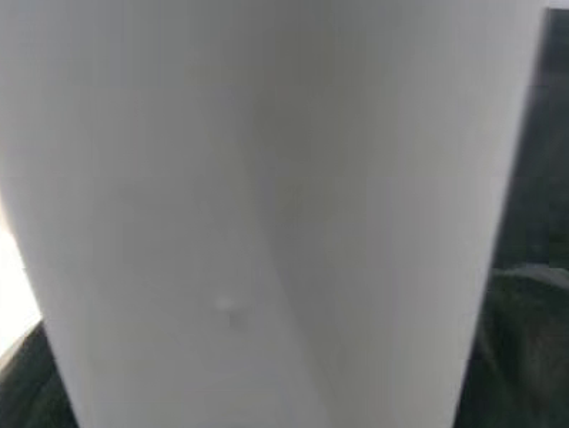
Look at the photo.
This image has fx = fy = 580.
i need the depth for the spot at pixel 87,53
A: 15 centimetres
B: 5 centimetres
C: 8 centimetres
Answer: B
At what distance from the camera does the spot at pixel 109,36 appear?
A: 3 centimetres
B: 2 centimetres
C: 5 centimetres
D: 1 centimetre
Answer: C
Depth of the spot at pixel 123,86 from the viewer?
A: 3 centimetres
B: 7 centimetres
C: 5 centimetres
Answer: C
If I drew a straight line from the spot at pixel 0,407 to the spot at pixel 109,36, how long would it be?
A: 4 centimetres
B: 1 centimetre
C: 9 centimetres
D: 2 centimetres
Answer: A
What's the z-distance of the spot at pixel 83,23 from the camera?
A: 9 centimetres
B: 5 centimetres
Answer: B
